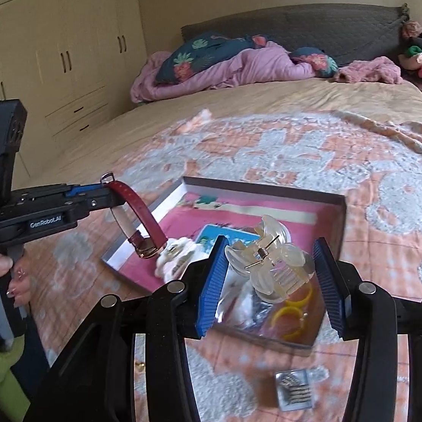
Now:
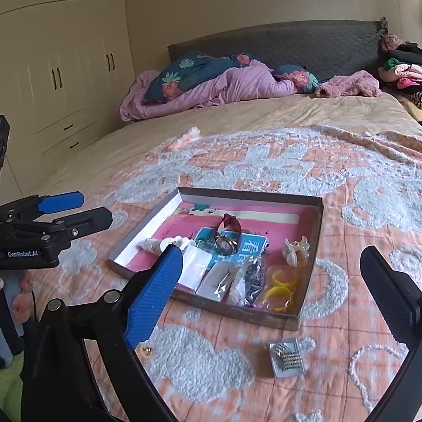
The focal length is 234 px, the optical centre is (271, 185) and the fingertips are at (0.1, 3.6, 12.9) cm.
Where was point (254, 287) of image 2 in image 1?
[262, 305]
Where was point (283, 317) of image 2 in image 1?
[294, 346]
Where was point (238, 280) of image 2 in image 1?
[244, 295]
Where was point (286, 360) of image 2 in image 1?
[294, 393]
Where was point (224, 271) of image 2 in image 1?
[229, 283]
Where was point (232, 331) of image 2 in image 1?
[234, 352]
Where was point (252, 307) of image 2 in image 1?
[258, 330]
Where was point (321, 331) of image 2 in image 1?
[336, 359]
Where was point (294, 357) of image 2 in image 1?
[303, 390]
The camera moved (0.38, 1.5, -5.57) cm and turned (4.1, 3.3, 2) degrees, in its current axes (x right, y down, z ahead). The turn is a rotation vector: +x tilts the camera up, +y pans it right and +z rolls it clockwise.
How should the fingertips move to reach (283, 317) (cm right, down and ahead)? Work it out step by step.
Same point in image 1: (294, 346)
Lens distortion: too large to triangulate
Estimated depth ≈ 21.5 cm
Right of the camera ≈ 1.3 cm
Down from the camera ≈ 13.7 cm
Offset = (right, down, depth) - fingertips = (1.3, 13.7, 21.5) - (0.1, 3.6, 12.9) = (1.2, 10.1, 8.6) cm
Would closing now pinch that exact spot? no
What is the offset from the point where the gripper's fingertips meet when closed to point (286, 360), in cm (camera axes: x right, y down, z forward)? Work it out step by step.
Same point in image 1: (294, 393)
Lens distortion: too large to triangulate
Estimated depth ≈ 18.6 cm
Right of the camera ≈ 1.5 cm
Down from the camera ≈ 17.6 cm
Offset = (right, down, depth) - fingertips = (1.5, 17.6, 18.6) - (0.1, 3.6, 12.9) = (1.4, 14.0, 5.7) cm
Would closing now pinch that exact spot? no
